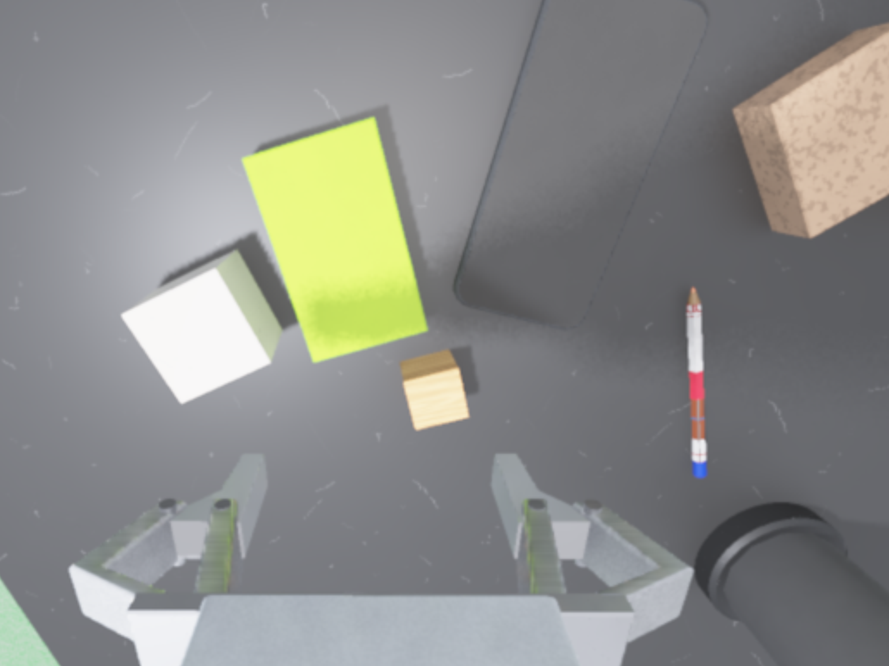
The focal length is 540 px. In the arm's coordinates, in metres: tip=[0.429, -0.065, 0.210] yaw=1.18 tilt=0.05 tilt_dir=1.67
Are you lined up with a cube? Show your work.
Cube: pixel (434, 389)
Going straight down, the gripper lands at: (367, 337)
Offset right in the image ≈ 0.033 m
Offset up in the image ≈ -0.019 m
Image right, in the arm's axes = (cos(yaw), sin(yaw)) = (cos(1.18), sin(1.18)) = (0.381, 0.925)
Image up, in the arm's axes = (-sin(yaw), cos(yaw)) = (-0.925, 0.381)
Move = offset right * image right + offset up * image up = 0.033 * (0.381, 0.925) + (-0.019) * (-0.925, 0.381) = (0.030, 0.023) m
New position = tip + move = (0.429, -0.065) + (0.030, 0.023) = (0.459, -0.042) m
Length of the move = sqrt(0.030^2 + 0.023^2) = 0.038 m
Lined up (within 0.02 m)? 0.038 >= 0.02, so no
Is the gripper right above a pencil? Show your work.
Pencil: pixel (696, 383)
Going straight down, the gripper lands at: (367, 337)
Offset right in the image ≈ 0.187 m
Offset up in the image ≈ -0.030 m
Image right, in the arm's axes = (cos(yaw), sin(yaw)) = (cos(1.18), sin(1.18)) = (0.381, 0.925)
Image up, in the arm's axes = (-sin(yaw), cos(yaw)) = (-0.925, 0.381)
Move = offset right * image right + offset up * image up = 0.187 * (0.381, 0.925) + (-0.030) * (-0.925, 0.381) = (0.099, 0.162) m
New position = tip + move = (0.429, -0.065) + (0.099, 0.162) = (0.528, 0.097) m
Length of the move = sqrt(0.099^2 + 0.162^2) = 0.190 m
Lined up (within 0.02 m)? 0.190 >= 0.02, so no
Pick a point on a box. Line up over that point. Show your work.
Box: pixel (339, 238)
Going straight down, the gripper lands at: (367, 337)
Offset right in the image ≈ -0.014 m
Offset up in the image ≈ 0.057 m
Image right, in the arm's axes = (cos(yaw), sin(yaw)) = (cos(1.18), sin(1.18)) = (0.381, 0.925)
Image up, in the arm's axes = (-sin(yaw), cos(yaw)) = (-0.925, 0.381)
Move = offset right * image right + offset up * image up = -0.014 * (0.381, 0.925) + 0.057 * (-0.925, 0.381) = (-0.058, 0.009) m
New position = tip + move = (0.429, -0.065) + (-0.058, 0.009) = (0.371, -0.056) m
Length of the move = sqrt((-0.058)^2 + 0.009^2) = 0.059 m
Lined up before moving (within 0.02 m)? 0.059 >= 0.02, so no
